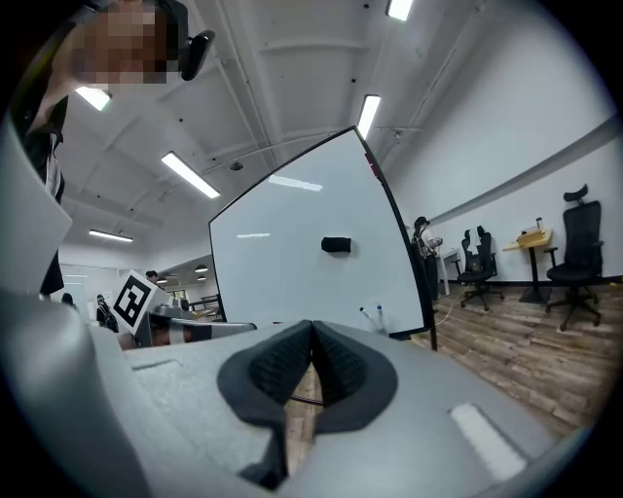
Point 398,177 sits 320.9cm from the camera.
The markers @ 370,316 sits 48.1cm from the camera.
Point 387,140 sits 242.0cm from the camera.
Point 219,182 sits 290.1cm from the camera.
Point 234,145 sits 224.6cm from the camera.
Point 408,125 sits 199.6cm from the camera.
